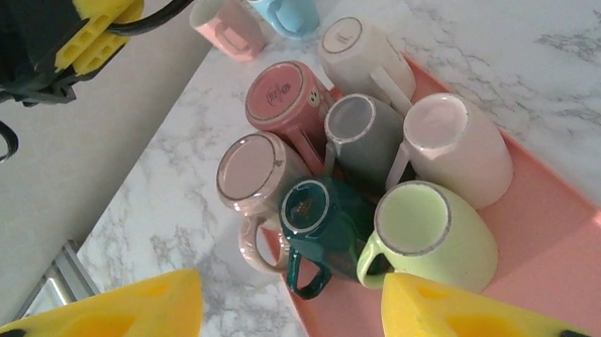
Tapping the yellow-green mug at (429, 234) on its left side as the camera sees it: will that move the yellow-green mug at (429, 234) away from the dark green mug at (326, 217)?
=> yes
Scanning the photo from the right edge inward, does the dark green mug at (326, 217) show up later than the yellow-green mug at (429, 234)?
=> yes
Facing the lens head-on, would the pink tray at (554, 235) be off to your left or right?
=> left
